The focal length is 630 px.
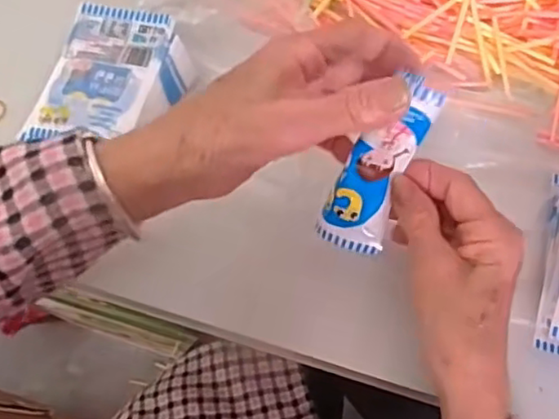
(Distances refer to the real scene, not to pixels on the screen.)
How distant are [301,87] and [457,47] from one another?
0.17m

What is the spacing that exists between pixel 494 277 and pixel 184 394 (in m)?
0.31

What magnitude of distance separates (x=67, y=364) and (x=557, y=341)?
0.86 m

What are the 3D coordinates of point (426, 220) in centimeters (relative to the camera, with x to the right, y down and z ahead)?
(7.6, 0.6, 31.7)

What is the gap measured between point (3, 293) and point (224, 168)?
12.0 centimetres

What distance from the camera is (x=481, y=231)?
0.30 metres

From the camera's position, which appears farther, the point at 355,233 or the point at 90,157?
the point at 355,233

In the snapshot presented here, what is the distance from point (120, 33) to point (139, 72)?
0.127 feet

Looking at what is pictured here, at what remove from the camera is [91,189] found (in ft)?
0.99

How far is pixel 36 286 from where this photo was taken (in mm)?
350

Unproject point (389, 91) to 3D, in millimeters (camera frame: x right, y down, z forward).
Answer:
(49, -52, 272)

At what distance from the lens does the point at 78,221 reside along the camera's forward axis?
0.31 meters

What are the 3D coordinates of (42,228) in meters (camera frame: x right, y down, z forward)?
(-0.104, 0.009, 0.300)

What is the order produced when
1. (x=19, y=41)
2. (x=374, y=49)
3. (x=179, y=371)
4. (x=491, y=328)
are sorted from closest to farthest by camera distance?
(x=491, y=328) → (x=374, y=49) → (x=19, y=41) → (x=179, y=371)

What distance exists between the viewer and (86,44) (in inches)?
17.90

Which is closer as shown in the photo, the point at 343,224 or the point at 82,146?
the point at 82,146

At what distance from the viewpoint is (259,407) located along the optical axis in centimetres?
49.8

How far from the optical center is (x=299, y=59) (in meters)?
0.31

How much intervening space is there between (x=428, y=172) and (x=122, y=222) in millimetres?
157

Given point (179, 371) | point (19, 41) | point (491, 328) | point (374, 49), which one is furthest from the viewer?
point (179, 371)

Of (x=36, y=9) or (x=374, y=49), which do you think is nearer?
(x=374, y=49)

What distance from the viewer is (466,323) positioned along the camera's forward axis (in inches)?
11.54

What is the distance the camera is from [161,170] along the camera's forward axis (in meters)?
0.30
